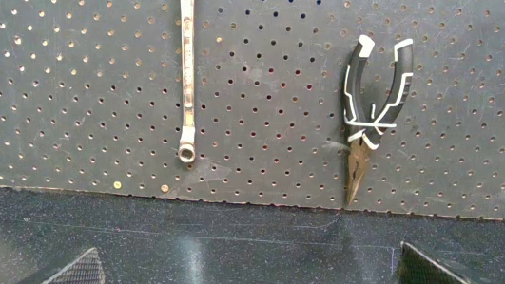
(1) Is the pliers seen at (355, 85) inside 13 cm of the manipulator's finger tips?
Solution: No.
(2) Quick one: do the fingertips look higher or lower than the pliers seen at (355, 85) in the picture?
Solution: The fingertips are lower in the picture.
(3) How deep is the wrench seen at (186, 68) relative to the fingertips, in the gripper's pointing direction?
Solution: About 22.4 cm along the axis.
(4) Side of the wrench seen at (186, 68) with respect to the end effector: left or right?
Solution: left
